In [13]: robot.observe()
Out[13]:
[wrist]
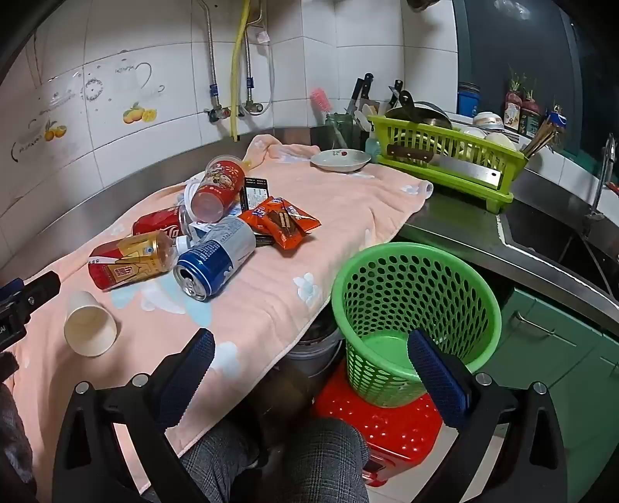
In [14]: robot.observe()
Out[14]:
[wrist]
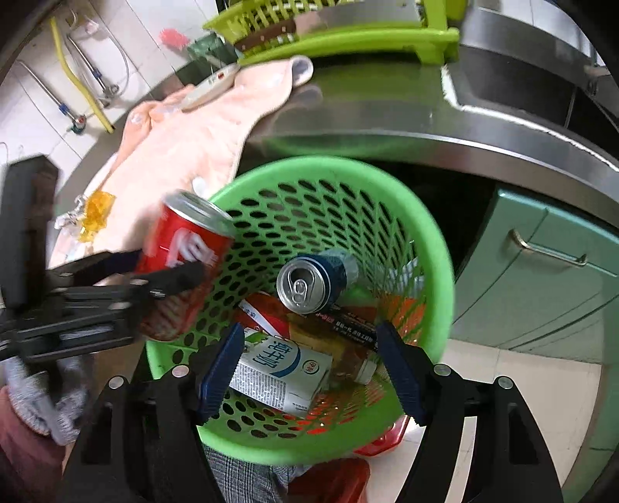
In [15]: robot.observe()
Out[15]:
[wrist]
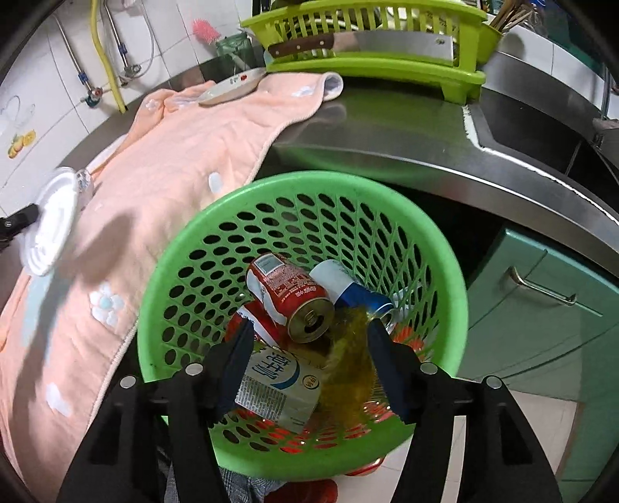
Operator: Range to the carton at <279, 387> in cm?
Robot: 18.0
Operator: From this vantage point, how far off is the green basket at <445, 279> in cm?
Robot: 15.1
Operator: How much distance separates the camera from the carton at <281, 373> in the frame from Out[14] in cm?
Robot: 19.5
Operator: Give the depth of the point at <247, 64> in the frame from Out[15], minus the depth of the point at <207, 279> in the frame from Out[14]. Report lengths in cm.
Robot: 31.6
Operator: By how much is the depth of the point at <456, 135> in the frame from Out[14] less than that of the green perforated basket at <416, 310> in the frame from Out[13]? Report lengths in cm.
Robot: 32.7
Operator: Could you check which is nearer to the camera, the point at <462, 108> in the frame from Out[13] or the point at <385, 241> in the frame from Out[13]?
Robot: point at <385, 241> in the frame from Out[13]
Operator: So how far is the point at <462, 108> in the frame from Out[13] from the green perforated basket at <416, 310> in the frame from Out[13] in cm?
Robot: 73.2
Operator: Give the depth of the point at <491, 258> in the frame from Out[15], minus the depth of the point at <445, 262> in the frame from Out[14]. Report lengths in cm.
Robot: 7.7
